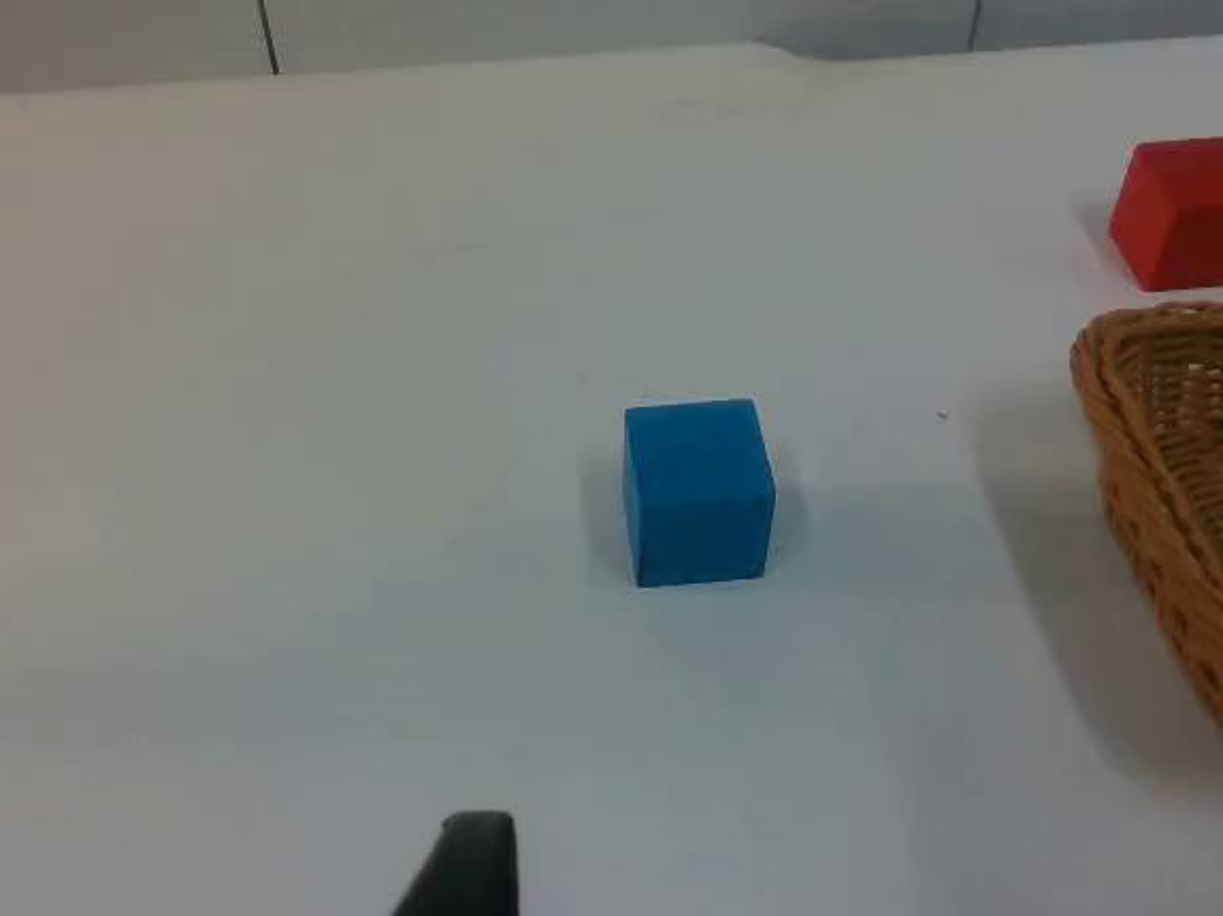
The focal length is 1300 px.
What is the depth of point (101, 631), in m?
0.49
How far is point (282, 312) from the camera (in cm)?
60.8
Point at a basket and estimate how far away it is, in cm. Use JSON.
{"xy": [1145, 363], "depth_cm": 50.0}
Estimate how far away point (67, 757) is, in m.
0.45
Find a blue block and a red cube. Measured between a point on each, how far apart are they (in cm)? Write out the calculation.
Blue block: pixel (699, 495), depth: about 45.8 cm
Red cube: pixel (1168, 214), depth: about 57.2 cm
Difference across the image: about 24.9 cm
Depth difference = 57.2 - 45.8 = 11.4 cm
Straight-line distance = sqrt(difference across the image^2 + depth difference^2) = sqrt(24.9^2 + 11.4^2) = 27.4 cm
